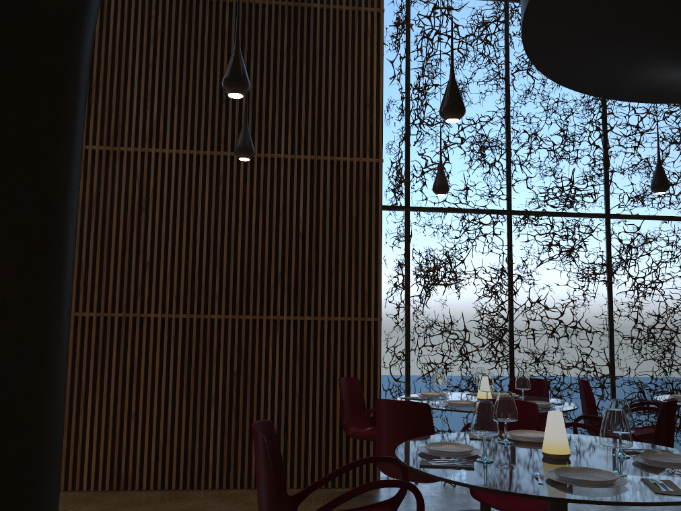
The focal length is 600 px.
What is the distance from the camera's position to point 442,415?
24.3ft

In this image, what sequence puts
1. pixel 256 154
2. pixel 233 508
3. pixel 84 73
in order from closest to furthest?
pixel 84 73, pixel 233 508, pixel 256 154

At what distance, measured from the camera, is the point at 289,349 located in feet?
22.6

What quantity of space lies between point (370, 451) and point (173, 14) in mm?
5650

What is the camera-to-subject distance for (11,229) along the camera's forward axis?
1386 millimetres

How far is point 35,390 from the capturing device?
1390 millimetres

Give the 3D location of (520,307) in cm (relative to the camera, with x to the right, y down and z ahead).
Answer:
(232, 67, 768)

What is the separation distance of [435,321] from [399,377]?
86 centimetres

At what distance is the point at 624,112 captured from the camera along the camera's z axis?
818cm

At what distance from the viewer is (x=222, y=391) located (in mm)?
6758

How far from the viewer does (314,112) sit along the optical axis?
23.9 feet

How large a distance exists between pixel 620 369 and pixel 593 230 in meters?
1.81

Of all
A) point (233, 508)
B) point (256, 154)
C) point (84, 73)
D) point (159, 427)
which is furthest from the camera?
point (256, 154)

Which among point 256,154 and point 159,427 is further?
point 256,154

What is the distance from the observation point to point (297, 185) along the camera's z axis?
716cm

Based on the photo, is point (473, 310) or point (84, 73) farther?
point (473, 310)

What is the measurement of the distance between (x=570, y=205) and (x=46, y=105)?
7.49 meters

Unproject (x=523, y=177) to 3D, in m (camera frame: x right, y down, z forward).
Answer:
(2.42, -1.03, 7.91)

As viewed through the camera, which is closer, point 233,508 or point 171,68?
point 233,508

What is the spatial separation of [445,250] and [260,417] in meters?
2.96

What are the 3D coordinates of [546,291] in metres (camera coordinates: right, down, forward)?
(2.68, 0.46, 7.75)

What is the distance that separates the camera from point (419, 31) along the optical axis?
8.02 m

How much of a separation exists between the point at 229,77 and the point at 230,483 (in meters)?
4.57
